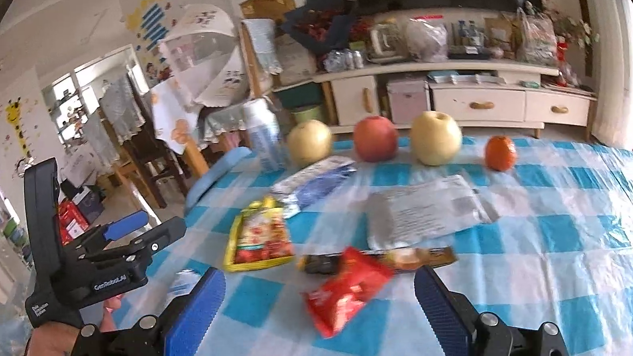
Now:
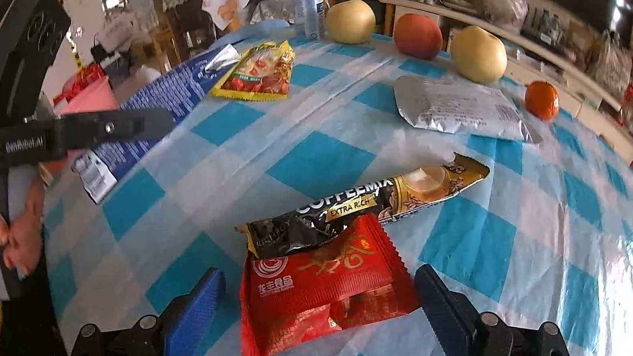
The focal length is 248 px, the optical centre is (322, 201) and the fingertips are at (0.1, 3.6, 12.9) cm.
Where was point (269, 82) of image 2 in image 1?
[274, 247]
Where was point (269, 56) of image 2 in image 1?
[262, 221]
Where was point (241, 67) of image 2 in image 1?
[242, 238]
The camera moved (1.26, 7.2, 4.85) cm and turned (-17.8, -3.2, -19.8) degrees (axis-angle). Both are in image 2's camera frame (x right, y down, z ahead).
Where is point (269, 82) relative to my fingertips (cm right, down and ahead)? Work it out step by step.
Match in image 1: (274, 247)
Lens distortion: too large to triangulate
Depth by eye ~ 22.9 cm
Right of the camera ~ -5.4 cm
Down from the camera ~ -12.2 cm
Offset = (right, down, depth) - fingertips = (-5.4, -12.2, 22.9) - (0.1, 3.6, 12.9) = (-5.5, -15.8, 10.0) cm
Between the fingers? no
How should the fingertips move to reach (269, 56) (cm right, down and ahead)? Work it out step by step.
Match in image 1: (262, 221)
Lens distortion: too large to triangulate
Depth by eye ~ 23.0 cm
Right of the camera ~ -5.7 cm
Down from the camera ~ -15.6 cm
Offset = (right, down, depth) - fingertips = (-5.7, -15.6, 23.0) - (0.1, 3.6, 12.9) = (-5.8, -19.2, 10.1) cm
Between the fingers? no
